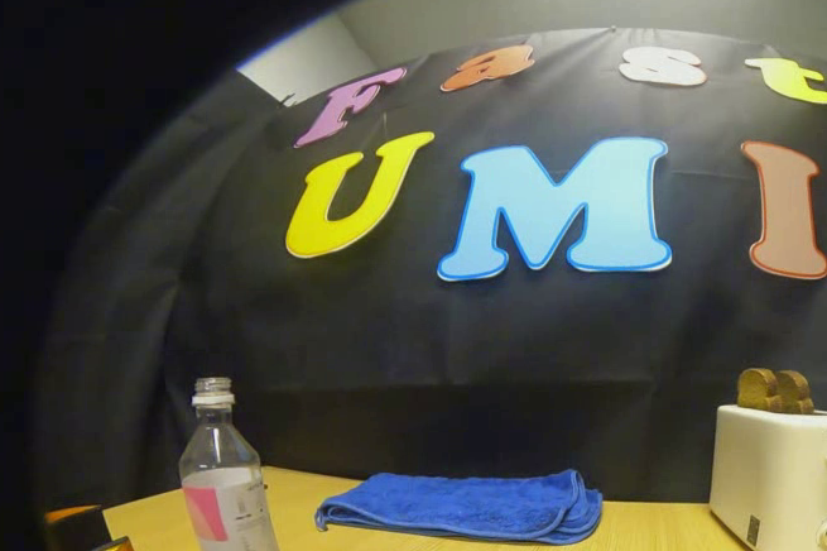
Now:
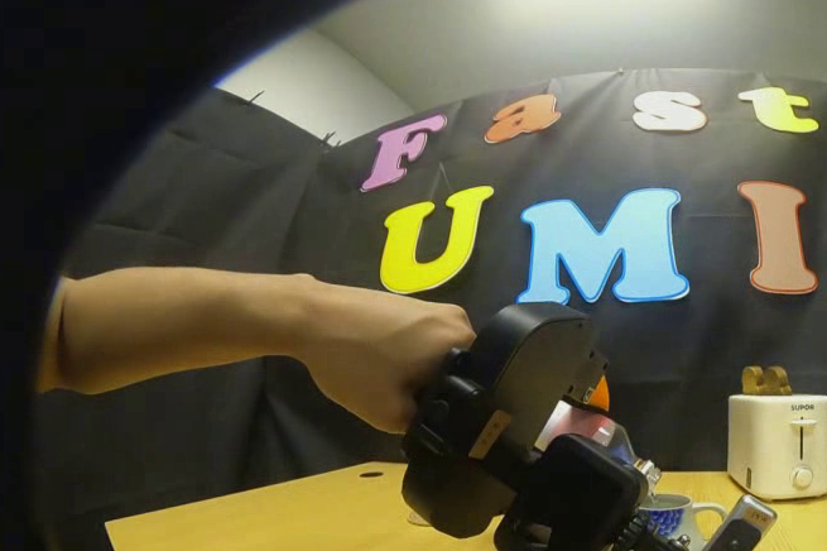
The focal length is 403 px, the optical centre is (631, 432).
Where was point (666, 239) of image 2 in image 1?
[644, 195]
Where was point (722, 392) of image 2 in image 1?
[706, 400]
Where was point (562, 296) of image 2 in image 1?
[498, 260]
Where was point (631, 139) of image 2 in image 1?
[614, 89]
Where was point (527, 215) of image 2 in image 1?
[468, 163]
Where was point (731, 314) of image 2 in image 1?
[721, 298]
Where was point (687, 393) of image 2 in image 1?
[657, 399]
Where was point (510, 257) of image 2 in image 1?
[440, 211]
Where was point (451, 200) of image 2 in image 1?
[383, 148]
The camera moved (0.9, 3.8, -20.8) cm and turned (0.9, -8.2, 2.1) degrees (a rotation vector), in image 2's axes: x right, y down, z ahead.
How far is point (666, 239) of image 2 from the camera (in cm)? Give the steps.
Match in image 1: (644, 195)
Lens distortion: too large to triangulate
Depth by eye ≈ 73.4 cm
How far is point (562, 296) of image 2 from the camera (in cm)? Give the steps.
Match in image 1: (498, 260)
Lens distortion: too large to triangulate
Depth by eye ≈ 76.0 cm
